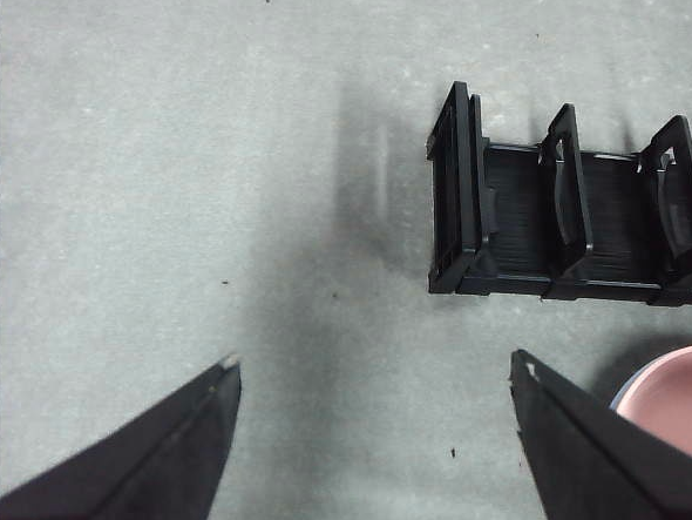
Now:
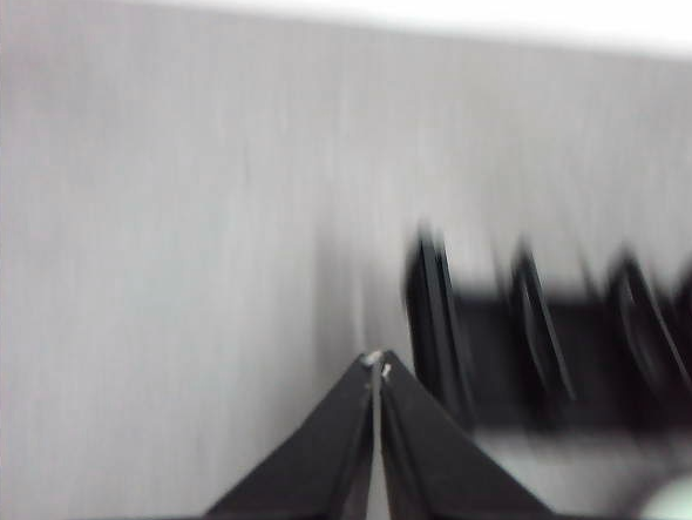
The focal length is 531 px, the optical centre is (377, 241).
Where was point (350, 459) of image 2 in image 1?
on the gripper
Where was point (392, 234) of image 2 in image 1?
[424, 83]
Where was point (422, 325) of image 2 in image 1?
[448, 179]
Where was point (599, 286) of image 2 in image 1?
[639, 151]
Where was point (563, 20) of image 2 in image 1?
out of view
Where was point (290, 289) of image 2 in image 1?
[315, 135]
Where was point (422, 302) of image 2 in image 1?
[450, 155]
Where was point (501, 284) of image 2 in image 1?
[534, 143]
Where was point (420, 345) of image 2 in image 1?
[444, 199]
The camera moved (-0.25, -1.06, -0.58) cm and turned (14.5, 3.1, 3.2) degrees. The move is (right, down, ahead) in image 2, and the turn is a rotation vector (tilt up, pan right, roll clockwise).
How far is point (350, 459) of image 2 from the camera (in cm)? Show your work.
Match in image 1: it moves with the camera, so can't triangulate
Depth by eye ≈ 8.6 cm
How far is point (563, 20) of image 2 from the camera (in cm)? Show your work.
Match in image 1: out of view, so can't triangulate
Depth by eye ≈ 70.6 cm
